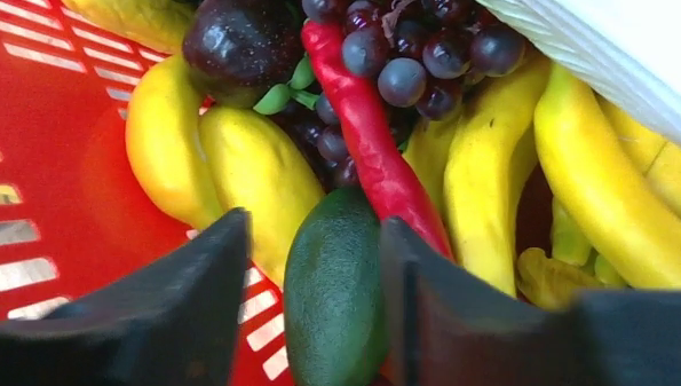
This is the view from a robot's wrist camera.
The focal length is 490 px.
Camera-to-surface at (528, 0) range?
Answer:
about 0.139 metres
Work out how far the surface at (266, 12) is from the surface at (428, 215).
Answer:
about 0.127 metres
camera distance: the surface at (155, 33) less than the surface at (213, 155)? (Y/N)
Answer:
N
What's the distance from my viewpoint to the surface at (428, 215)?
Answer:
about 0.201 metres
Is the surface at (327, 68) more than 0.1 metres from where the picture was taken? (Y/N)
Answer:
Y
